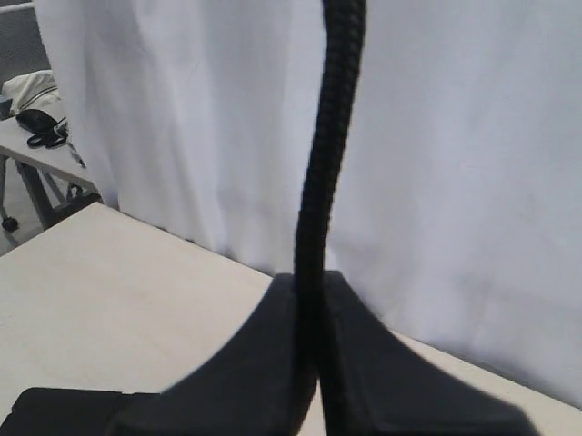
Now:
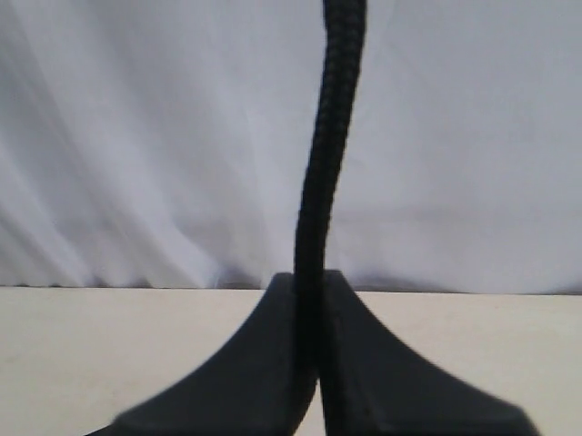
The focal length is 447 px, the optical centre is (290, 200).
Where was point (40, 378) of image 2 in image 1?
[162, 322]
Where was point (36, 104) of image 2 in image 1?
[263, 88]
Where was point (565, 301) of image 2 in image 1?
out of view
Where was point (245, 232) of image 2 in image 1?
[393, 268]
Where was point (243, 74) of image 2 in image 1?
[478, 128]
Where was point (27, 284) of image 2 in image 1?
[166, 229]
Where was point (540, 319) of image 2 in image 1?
out of view
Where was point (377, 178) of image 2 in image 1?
[569, 275]
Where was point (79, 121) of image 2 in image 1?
[292, 115]
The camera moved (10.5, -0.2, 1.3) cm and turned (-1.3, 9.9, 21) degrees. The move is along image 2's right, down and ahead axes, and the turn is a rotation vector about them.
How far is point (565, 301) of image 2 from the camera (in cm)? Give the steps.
Match in image 1: out of view, so can't triangulate
Depth by eye ≈ 48.0 cm
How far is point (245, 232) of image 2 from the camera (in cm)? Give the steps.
Match in image 1: (393, 268)
Lens distortion: small
Corrected for the turn = (393, 268) rotated by (1.3, -9.9, -21) degrees = (331, 230)
Shift in x = 331 - 245 = 86 px
Pixels from centre = 331 - 290 = 41 px
Depth = (focal length * move right - pixels from centre * move ahead) / shift = (447 * 10.5 - 41 * 1.3) / 86 = (4693.5 - 53.3) / 86 = 4640.2 / 86 = 54.0 cm
